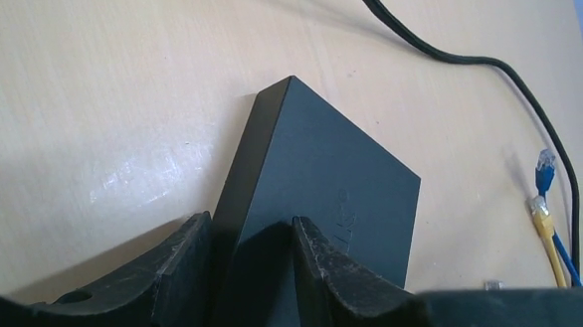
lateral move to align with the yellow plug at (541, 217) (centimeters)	26.1 to the right
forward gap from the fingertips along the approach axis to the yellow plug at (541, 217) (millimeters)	116
